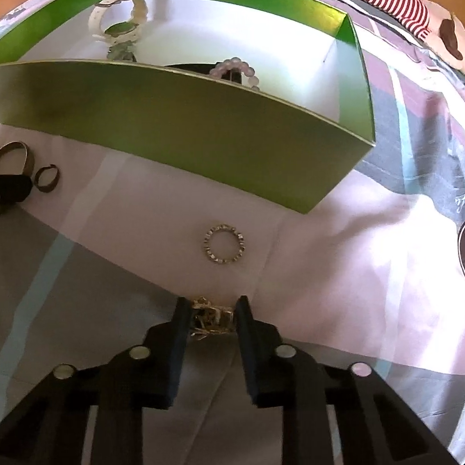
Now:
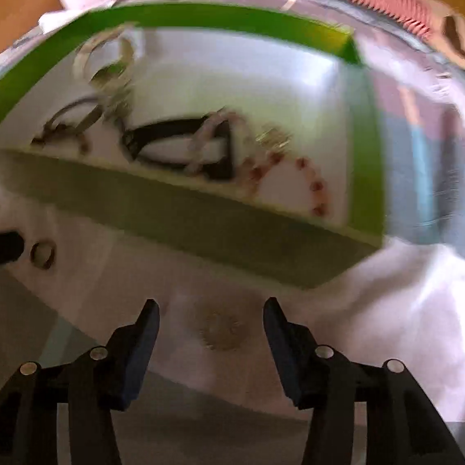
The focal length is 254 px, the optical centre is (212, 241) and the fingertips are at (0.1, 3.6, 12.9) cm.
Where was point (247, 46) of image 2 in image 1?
[250, 20]
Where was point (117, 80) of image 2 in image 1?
[128, 36]
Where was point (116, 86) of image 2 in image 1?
[126, 41]
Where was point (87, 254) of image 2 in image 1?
[93, 175]
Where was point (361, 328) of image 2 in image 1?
[350, 255]
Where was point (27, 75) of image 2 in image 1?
[44, 24]
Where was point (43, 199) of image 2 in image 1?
[50, 131]
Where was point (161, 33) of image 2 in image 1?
[173, 0]
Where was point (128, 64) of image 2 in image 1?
[139, 24]
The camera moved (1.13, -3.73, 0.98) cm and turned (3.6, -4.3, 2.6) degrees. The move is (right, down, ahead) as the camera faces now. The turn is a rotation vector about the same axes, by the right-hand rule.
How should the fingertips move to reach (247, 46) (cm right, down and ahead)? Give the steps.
Same point in image 1: (250, 20)
Lens distortion: too large to triangulate
Depth by eye ≈ 18.5 cm
Right of the camera ≈ 3.3 cm
Down from the camera ≈ -18.3 cm
From the fingertips = (right, down, depth) − fingertips = (3.3, -18.3, 18.5) − (0.1, 3.6, 12.9) = (3.2, -21.9, 5.6) cm
Would closing now pinch that exact spot? no
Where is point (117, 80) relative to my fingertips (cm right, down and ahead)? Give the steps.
Same point in image 1: (128, 36)
Lens distortion: too large to triangulate
Depth by eye ≈ 19.0 cm
Right of the camera ≈ -8.8 cm
Down from the camera ≈ -14.9 cm
From the fingertips = (right, down, depth) − fingertips = (-8.8, -14.9, 19.0) − (0.1, 3.6, 12.9) = (-8.9, -18.5, 6.1) cm
Would closing now pinch that exact spot? no
